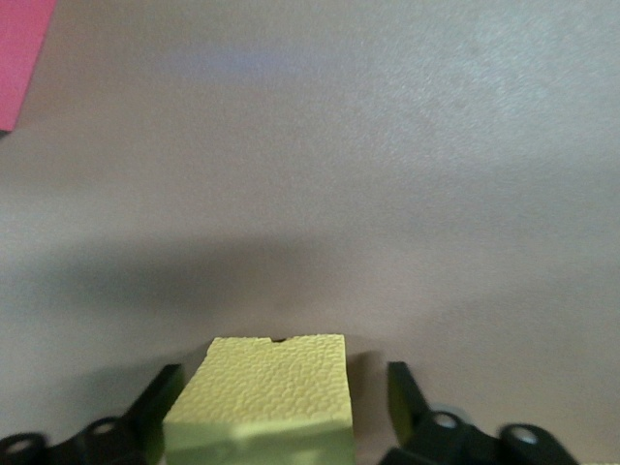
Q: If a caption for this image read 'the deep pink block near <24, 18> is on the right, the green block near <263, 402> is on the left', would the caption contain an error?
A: Yes
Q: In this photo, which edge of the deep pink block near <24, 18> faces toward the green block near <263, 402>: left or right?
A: Right
